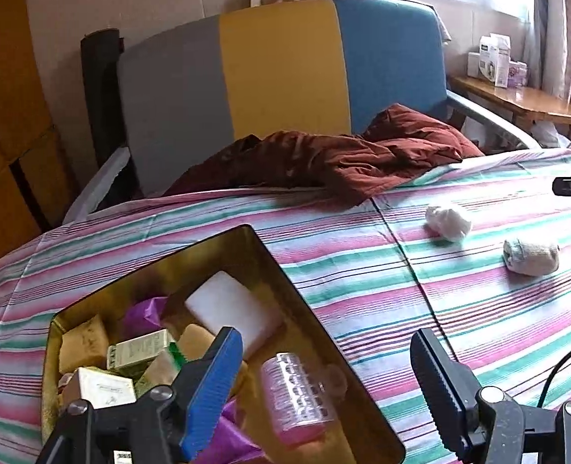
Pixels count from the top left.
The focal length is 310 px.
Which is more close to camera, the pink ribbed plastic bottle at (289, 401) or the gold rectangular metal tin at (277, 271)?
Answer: The pink ribbed plastic bottle
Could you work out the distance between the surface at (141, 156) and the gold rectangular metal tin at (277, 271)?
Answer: 89.5 cm
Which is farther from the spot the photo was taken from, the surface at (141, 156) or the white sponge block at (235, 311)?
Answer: The surface at (141, 156)
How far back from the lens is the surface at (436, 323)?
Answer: 25.8 cm
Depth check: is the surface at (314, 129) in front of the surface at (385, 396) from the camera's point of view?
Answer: No
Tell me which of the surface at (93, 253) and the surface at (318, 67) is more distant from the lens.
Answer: The surface at (318, 67)
